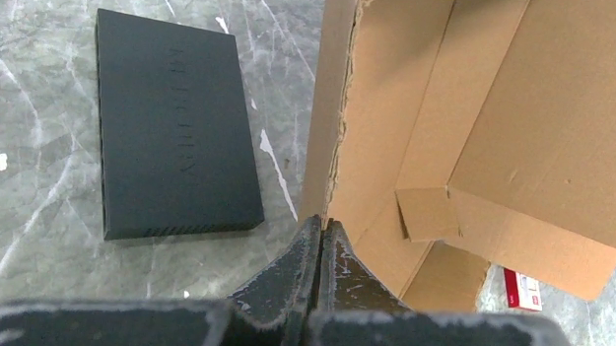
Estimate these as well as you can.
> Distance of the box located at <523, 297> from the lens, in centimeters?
45.0 cm
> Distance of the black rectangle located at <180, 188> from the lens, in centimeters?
27.7 cm
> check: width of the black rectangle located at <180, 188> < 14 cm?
Yes
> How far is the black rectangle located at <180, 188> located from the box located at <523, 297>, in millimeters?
365 mm
